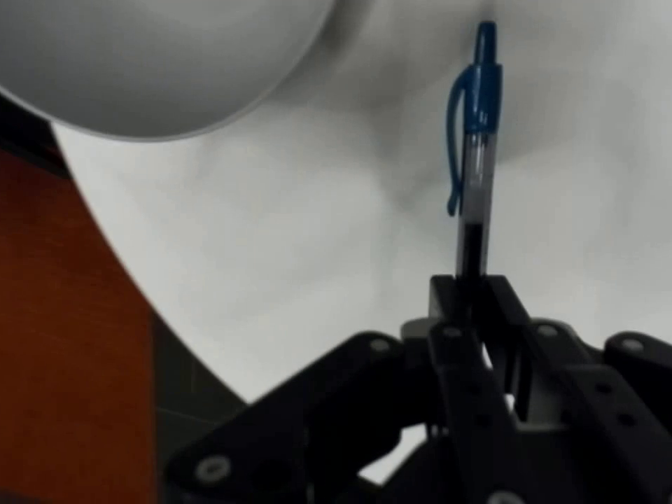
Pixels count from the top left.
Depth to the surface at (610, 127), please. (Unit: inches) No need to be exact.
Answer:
9 in
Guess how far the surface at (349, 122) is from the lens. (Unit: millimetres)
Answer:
248 mm
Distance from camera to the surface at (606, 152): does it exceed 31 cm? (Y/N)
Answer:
N
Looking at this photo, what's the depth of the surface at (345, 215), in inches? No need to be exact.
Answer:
11 in
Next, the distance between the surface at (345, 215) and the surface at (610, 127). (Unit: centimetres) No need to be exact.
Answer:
13 cm
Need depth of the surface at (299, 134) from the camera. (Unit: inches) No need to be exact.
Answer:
10 in
